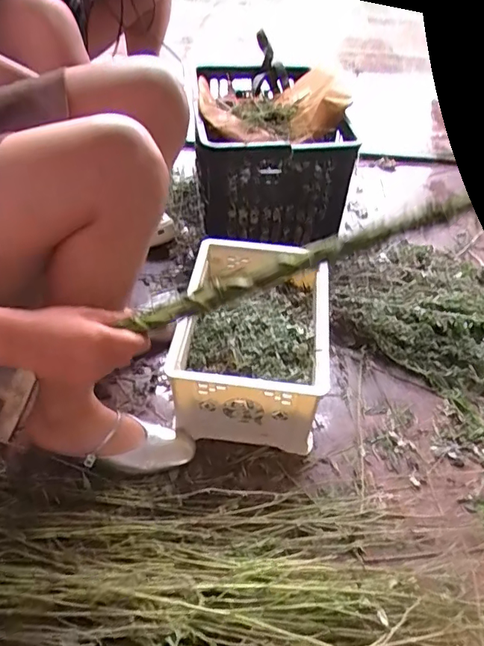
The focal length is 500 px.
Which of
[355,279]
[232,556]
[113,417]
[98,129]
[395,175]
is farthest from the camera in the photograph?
[395,175]

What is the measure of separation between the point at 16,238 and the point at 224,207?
0.62 m

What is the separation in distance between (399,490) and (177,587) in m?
0.37

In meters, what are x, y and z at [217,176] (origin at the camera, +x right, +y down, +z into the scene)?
(-0.054, -0.325, 1.120)

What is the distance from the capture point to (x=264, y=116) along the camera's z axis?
112.4cm

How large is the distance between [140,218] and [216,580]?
0.43 metres

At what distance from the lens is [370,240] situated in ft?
1.57

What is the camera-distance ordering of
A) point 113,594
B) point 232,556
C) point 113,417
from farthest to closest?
point 113,417 → point 232,556 → point 113,594

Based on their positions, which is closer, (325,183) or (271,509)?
(271,509)

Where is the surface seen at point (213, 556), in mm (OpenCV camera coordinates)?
(-36, 298, 643)

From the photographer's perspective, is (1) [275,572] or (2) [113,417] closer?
(1) [275,572]

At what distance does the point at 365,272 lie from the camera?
1096mm

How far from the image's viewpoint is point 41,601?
0.55 m

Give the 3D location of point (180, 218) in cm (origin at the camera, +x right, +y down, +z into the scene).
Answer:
(-15.8, -26.8, 129.2)

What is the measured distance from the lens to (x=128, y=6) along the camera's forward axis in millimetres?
1149

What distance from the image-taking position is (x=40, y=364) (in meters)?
0.48

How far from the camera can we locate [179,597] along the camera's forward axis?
0.57 metres

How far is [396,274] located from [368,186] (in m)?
0.52

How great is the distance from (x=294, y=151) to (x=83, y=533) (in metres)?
0.80

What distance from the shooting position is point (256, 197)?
1.11 meters

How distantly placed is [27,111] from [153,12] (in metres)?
0.76

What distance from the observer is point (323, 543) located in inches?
25.55

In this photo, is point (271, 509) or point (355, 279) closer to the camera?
point (271, 509)
